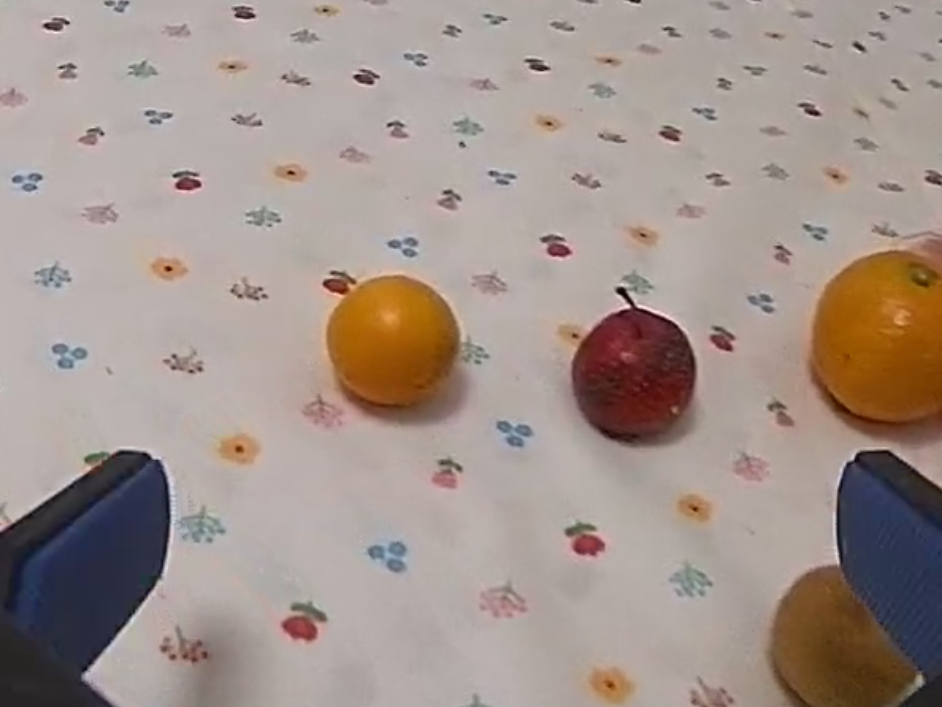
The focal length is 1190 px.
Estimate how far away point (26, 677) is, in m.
0.072
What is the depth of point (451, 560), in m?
0.203
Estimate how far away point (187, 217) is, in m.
0.261
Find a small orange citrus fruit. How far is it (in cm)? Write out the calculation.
Pixel: (895, 327)
Endpoints: (894, 251), (894, 422)
Apparent span = 422 - 251 = 171 px
Physical span ≈ 3.8 cm
Depth = focal length · physical span / apparent span = 1190 · 3.8 / 171 = 26.4 cm
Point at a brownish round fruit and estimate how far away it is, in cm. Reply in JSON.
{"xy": [833, 655], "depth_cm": 18.3}
